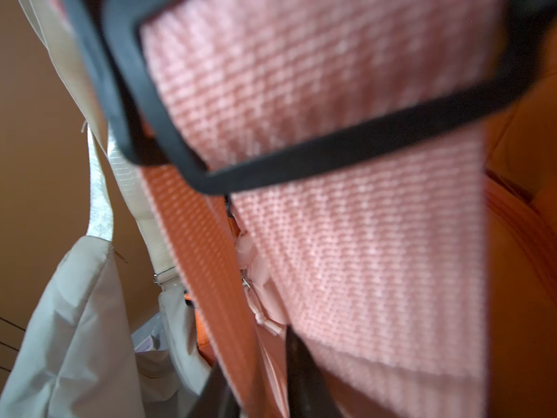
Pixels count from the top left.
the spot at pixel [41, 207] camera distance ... 35.2 cm
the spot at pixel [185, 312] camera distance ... 25.4 cm
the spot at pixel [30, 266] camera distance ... 37.2 cm
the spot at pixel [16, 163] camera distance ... 31.9 cm
